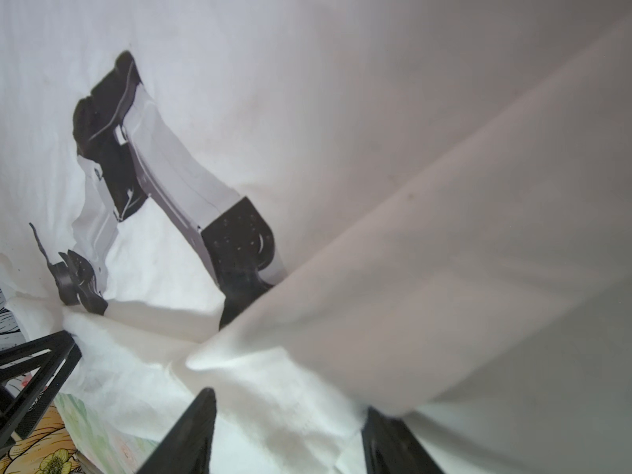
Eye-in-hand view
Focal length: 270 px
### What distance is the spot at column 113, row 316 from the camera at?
approx. 18.6 centimetres

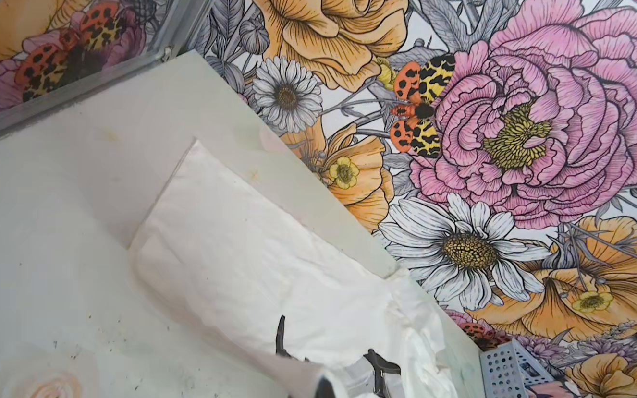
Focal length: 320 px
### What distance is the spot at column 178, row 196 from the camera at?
approx. 40.0 centimetres

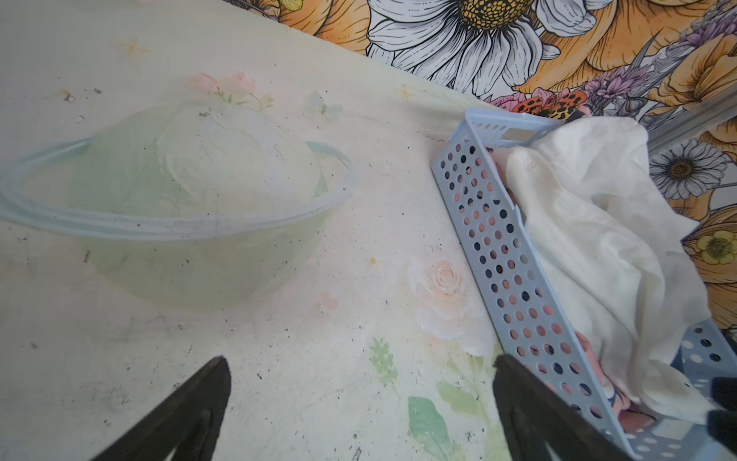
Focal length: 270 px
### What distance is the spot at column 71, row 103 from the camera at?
approx. 21.5 centimetres

